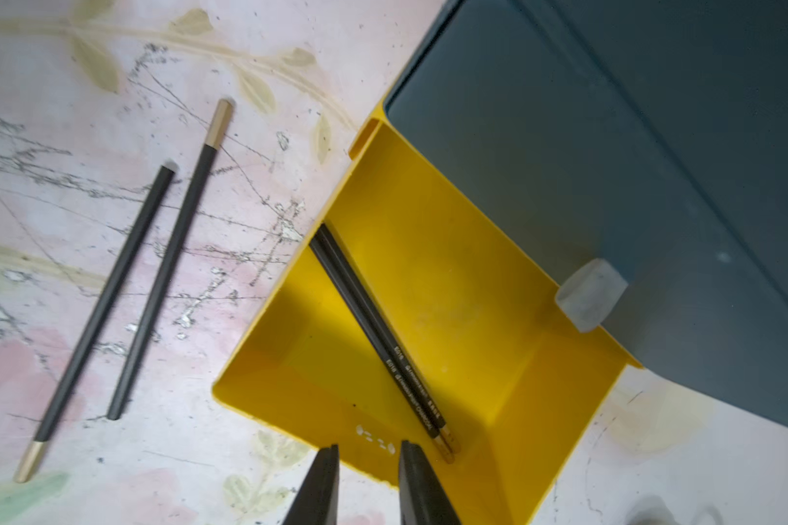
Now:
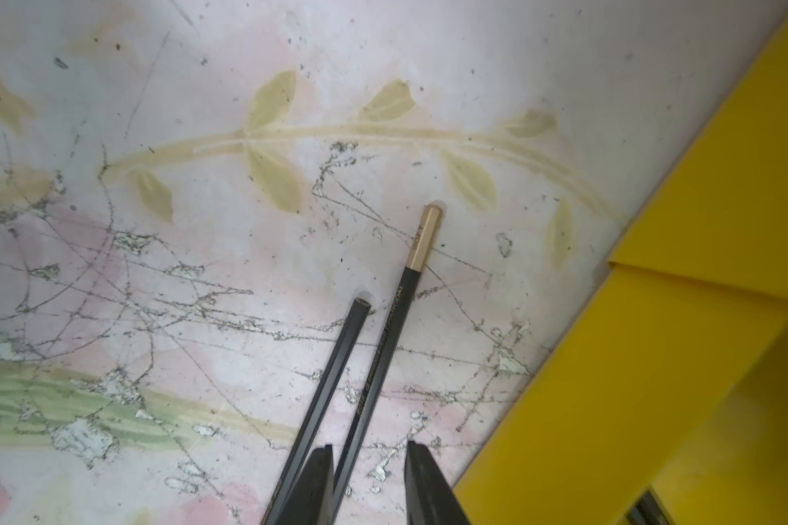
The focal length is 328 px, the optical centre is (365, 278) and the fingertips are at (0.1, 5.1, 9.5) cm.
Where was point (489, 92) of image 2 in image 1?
[267, 30]
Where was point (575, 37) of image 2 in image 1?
[326, 7]
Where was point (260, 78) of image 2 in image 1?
out of view
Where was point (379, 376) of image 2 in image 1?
[179, 234]
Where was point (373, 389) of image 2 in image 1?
[173, 245]
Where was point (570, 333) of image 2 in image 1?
[330, 209]
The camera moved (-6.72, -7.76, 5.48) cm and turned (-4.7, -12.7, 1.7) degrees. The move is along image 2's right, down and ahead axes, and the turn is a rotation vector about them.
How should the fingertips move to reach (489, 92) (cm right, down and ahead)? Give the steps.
Match in image 1: (267, 30)
Lens distortion: small
With the camera's turn undone = (267, 30) rotated by (4.7, 12.7, -1.7) degrees = (331, -1)
Disparity in x = 331 - 489 = -158 px
Pixels from centre = 331 - 365 = -34 px
Depth = (focal length * move right - pixels from centre * move ahead) / disparity = (328 * (-6.72) - (-34) * 5.48) / (-158) = (-2204.16 - (-186.32)) / (-158) = -2017.84 / (-158) = 12.8 cm
Right of the camera: about 4.8 cm
Down from the camera: about -6.8 cm
From the fingertips = (right, down, depth) - fingertips = (4.8, -6.8, 12.8) - (0.1, 5.1, 9.5) = (4.7, -11.9, 3.3) cm
Between the fingers? no
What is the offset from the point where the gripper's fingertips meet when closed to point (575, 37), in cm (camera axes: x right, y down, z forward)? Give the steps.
Match in image 1: (326, 7)
Lens distortion: small
With the camera's turn undone = (326, 7) rotated by (4.7, 12.7, -1.7) degrees = (390, -40)
Disparity in x = 390 - 575 = -185 px
Pixels from centre = 390 - 365 = 25 px
Depth = (focal length * move right - pixels from centre * move ahead) / disparity = (328 * (-6.72) - 25 * 5.48) / (-185) = (-2204.16 - 137) / (-185) = -2341.16 / (-185) = 12.7 cm
Right of the camera: about 8.2 cm
Down from the camera: about -8.8 cm
From the fingertips = (right, down, depth) - fingertips = (8.2, -8.8, 12.7) - (0.1, 5.1, 9.5) = (8.1, -13.9, 3.2) cm
Between the fingers? no
